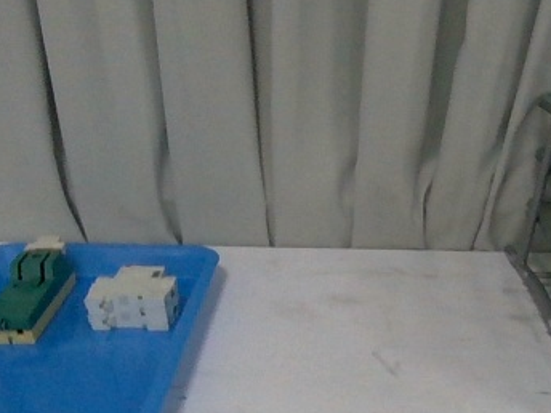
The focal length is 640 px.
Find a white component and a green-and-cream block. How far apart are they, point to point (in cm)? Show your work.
White component: at (133, 298), depth ~ 58.1 cm
Green-and-cream block: at (31, 295), depth ~ 59.1 cm
Offset across the image ~ 9.9 cm
Depth offset = 59.1 - 58.1 = 1.0 cm
Straight-line distance = sqrt(offset across the image**2 + depth offset**2) = sqrt(9.9**2 + 1.0**2) = 10.0 cm
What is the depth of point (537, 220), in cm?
66.8
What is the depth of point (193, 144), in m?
0.673
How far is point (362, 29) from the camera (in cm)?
61.4
